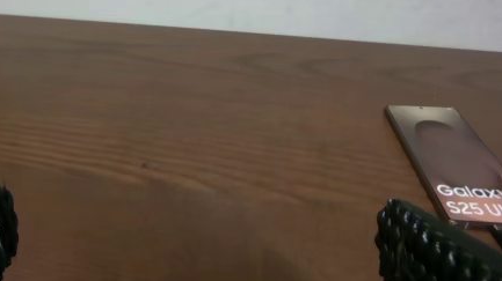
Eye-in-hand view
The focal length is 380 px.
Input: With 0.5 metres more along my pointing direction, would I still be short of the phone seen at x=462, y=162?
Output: No
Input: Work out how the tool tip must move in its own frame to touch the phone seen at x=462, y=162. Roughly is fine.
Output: Right 0.24 metres, down 0.14 metres and forward 0.21 metres
